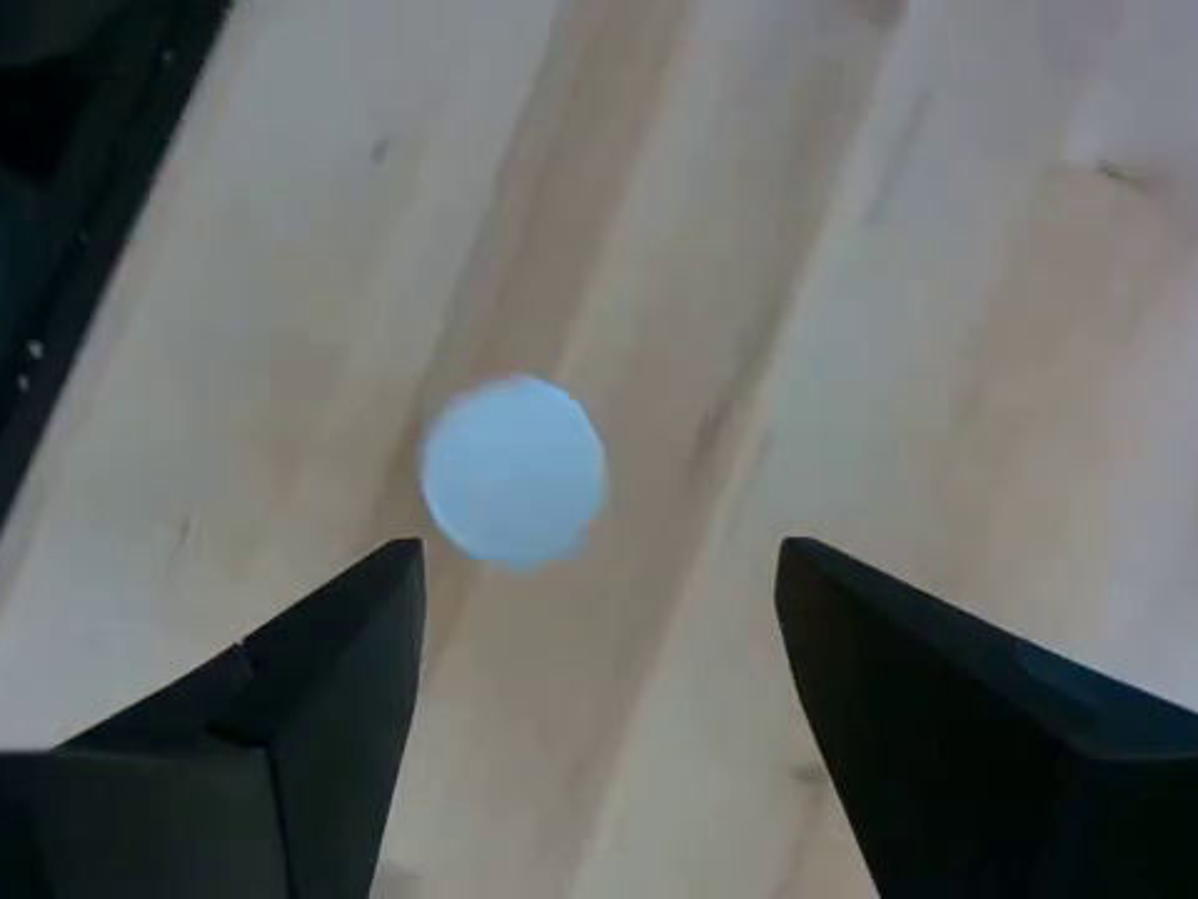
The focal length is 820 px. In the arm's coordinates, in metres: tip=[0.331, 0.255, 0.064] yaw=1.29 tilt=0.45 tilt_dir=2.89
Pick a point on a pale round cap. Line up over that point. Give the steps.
Pale round cap: pixel (515, 470)
Where the gripper would land: (598, 563)
Offset right in the picture ≈ -0.014 m
Offset up in the picture ≈ 0.016 m
Picture right, in the arm's axes = (cos(yaw), sin(yaw)) = (cos(1.29), sin(1.29)) = (0.277, 0.961)
Picture up, in the arm's axes = (-sin(yaw), cos(yaw)) = (-0.961, 0.277)
Move = offset right × picture right + offset up × picture up = -0.014 × (0.277, 0.961) + 0.016 × (-0.961, 0.277) = (-0.019, -0.009) m
Goal = tip + move = (0.331, 0.255) + (-0.019, -0.009) = (0.312, 0.246) m
Distance to move = √((-0.019)² + (-0.009)²) = 0.021 m
Lined up already (within 0.02 m)? 0.021 ≥ 0.02, so no
